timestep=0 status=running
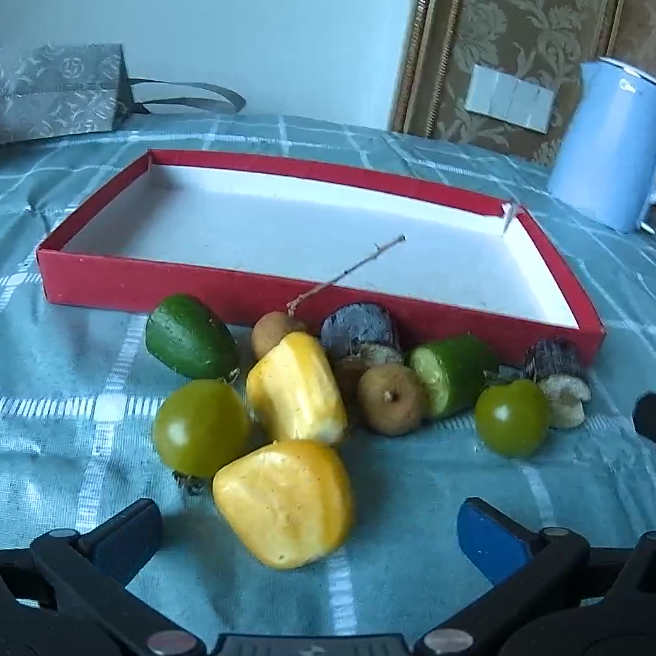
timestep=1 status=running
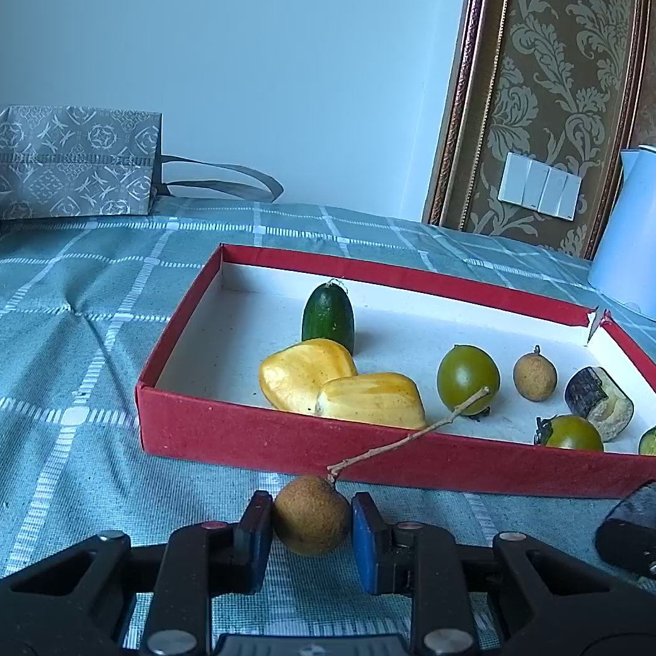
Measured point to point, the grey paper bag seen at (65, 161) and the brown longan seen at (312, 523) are 48.0 cm apart.
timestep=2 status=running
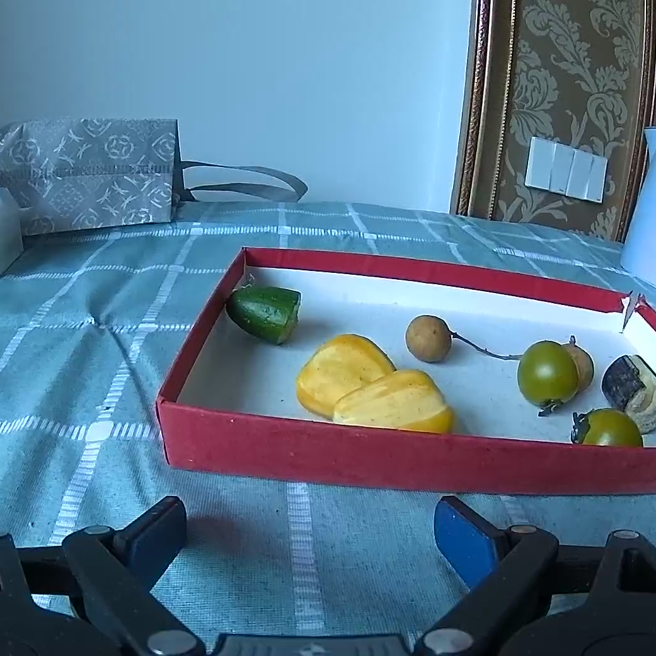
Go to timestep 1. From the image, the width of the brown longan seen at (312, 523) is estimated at 2.4 cm.
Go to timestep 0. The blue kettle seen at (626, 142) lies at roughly 45.7 cm from the camera.
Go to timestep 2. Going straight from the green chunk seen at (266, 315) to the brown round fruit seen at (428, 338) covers 9.0 cm.
